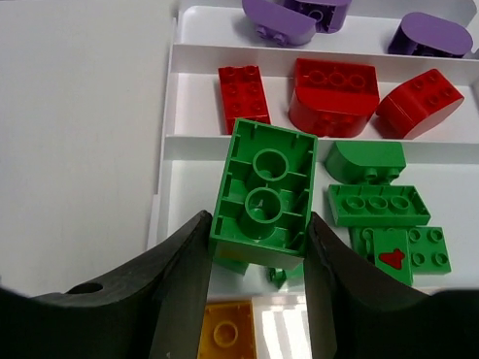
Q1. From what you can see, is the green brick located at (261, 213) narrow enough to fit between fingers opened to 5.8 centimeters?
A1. yes

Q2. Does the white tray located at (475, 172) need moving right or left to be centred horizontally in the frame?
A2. left

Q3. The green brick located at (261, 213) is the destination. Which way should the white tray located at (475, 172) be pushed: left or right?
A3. left

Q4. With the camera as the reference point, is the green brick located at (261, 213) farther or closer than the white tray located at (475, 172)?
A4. closer

